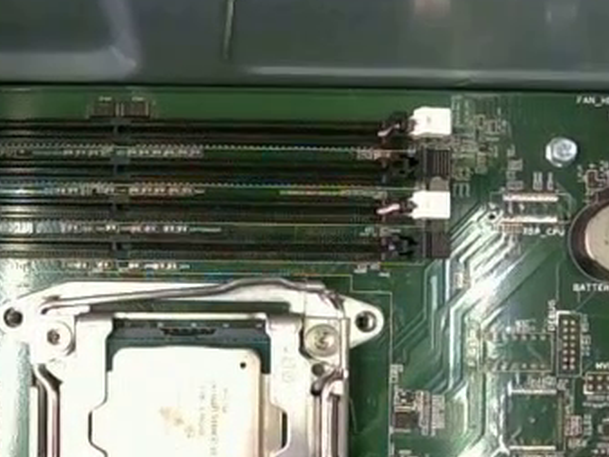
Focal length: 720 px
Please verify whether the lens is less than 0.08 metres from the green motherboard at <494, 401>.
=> No.
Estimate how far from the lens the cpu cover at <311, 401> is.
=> It's 0.183 metres away.
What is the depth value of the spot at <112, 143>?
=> Close to 0.188 metres.
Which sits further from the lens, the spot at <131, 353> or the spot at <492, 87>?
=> The farther one is the spot at <492, 87>.
